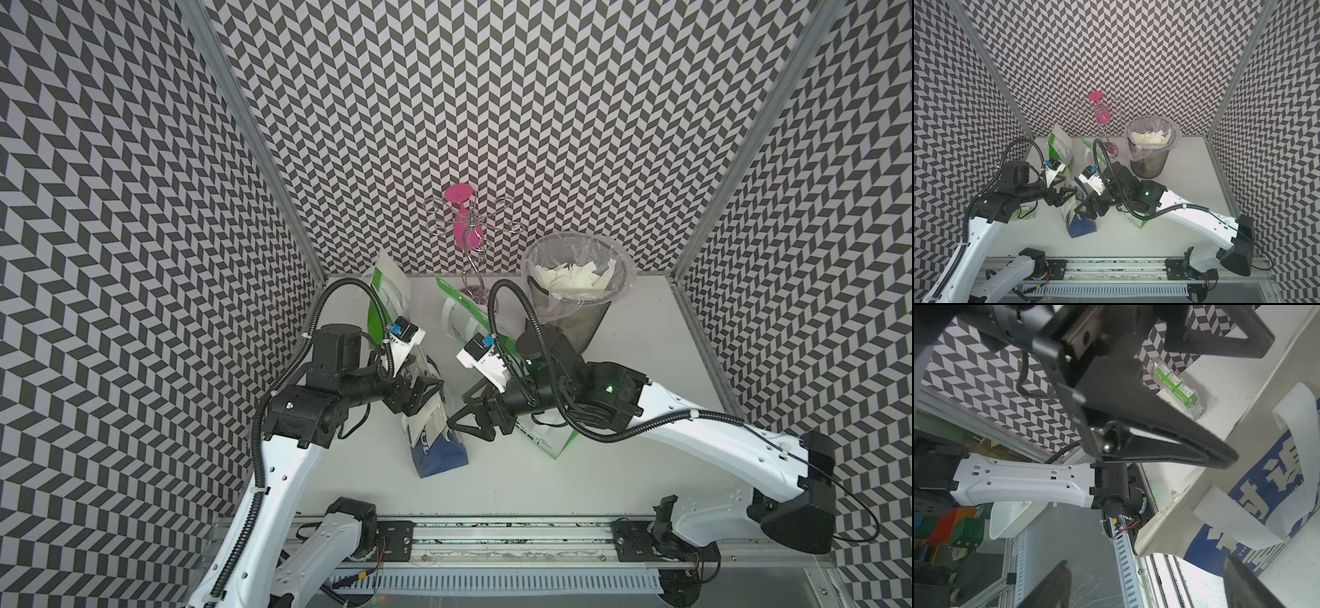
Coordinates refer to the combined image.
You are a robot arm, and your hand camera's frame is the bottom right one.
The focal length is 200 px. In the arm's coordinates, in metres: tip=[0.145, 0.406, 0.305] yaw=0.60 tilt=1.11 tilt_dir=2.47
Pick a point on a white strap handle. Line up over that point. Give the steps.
White strap handle: at (1310, 458)
Spot straight below the gripper: (1235, 585)
Offset right in the picture ≈ 0.109 m
Offset up in the picture ≈ 0.087 m
Picture right, in the arm's axes = (cos(yaw), sin(yaw)) = (cos(0.60), sin(0.60)) = (0.825, 0.565)
Picture up, in the arm's axes = (-sin(yaw), cos(yaw)) = (-0.565, 0.825)
Move = offset right · picture right + offset up · picture up = 0.109 · (0.825, 0.565) + 0.087 · (-0.565, 0.825) = (0.041, 0.133) m
New position = tip + move = (0.145, 0.406) + (0.041, 0.133) = (0.186, 0.539) m
Distance to move = √(0.041² + 0.133²) = 0.139 m
Lined up before the move (within 0.02 m)? 0.139 ≥ 0.02, so no
